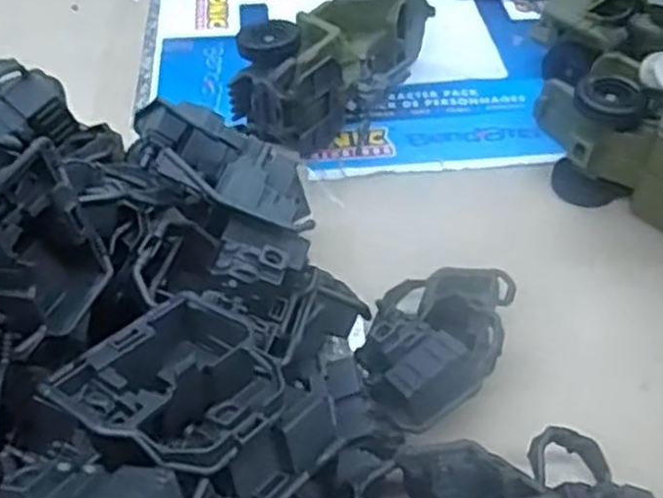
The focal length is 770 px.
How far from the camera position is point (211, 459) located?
0.815ft

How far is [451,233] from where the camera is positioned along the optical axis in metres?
0.511

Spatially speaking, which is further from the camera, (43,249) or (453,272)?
(453,272)

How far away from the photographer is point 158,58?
0.654m

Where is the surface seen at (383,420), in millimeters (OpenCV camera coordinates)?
(25, 82, 372)

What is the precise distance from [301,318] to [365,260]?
146mm

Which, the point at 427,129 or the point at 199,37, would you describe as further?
the point at 199,37

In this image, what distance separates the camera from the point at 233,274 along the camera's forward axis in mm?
323

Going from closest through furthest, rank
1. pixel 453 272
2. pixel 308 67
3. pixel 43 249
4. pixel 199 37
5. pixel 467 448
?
pixel 43 249
pixel 467 448
pixel 453 272
pixel 308 67
pixel 199 37

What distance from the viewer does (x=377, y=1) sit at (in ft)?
1.879

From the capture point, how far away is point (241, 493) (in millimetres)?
267

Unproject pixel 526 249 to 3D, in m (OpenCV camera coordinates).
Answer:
(0.126, 0.000, 0.500)

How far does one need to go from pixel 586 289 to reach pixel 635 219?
66mm

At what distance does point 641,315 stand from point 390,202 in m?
0.174

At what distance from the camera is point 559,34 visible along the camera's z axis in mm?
603

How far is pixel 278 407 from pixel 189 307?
62mm

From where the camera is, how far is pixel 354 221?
517 millimetres

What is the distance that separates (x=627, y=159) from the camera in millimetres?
500

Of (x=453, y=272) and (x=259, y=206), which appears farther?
(x=453, y=272)

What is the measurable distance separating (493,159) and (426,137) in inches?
2.20

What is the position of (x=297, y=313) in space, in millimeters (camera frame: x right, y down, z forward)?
(-15, 29, 352)

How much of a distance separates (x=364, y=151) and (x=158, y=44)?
9.05 inches

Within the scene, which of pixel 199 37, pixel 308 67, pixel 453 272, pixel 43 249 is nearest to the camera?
pixel 43 249
